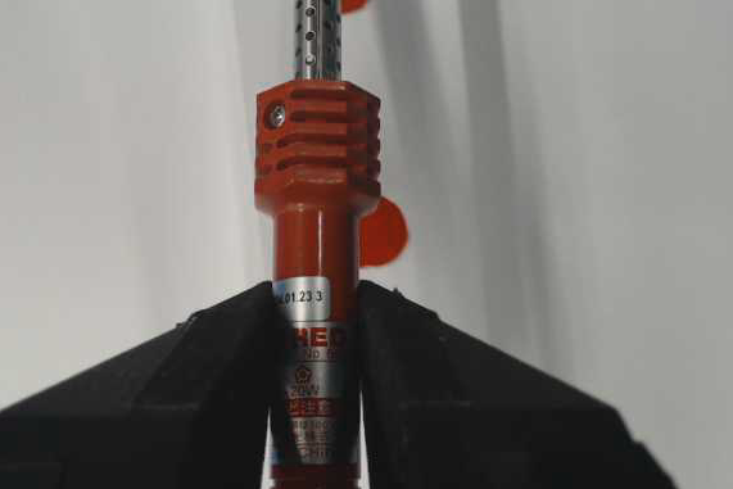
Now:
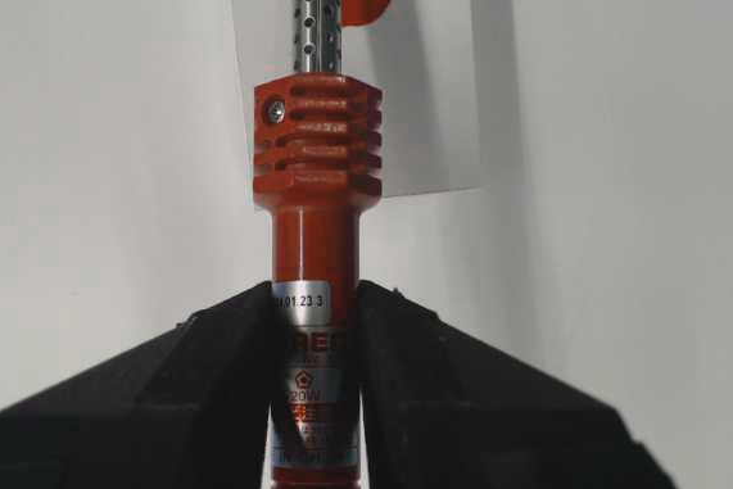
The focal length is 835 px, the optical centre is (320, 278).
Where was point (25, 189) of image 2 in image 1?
hidden
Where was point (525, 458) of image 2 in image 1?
on the gripper
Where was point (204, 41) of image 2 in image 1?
[247, 255]
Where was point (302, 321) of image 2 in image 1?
moved
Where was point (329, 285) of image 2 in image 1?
moved
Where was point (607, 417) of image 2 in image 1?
on the gripper
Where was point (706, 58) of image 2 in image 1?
[722, 268]
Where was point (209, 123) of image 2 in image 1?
hidden
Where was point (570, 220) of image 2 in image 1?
hidden
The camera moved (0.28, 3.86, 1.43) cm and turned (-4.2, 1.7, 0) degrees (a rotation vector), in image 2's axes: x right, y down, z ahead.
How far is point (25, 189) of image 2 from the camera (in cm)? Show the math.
Same point in image 1: hidden, so can't triangulate
Depth by eye ≈ 22.4 cm
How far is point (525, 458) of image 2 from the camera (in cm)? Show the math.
Same point in image 1: it moves with the camera, so can't triangulate
Depth by eye ≈ 7.5 cm
